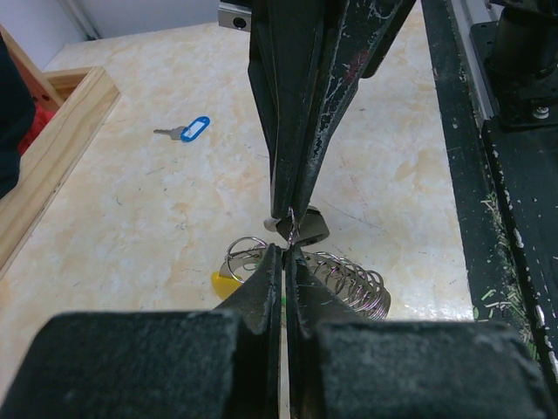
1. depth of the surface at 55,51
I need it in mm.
Roughly 695 mm
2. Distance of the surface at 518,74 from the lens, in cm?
Roughly 35.8 cm
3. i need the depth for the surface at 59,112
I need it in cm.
Roughly 44.3 cm
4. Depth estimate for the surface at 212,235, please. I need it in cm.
Roughly 34.0 cm
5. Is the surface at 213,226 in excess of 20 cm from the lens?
Yes
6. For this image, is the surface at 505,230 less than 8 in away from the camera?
No
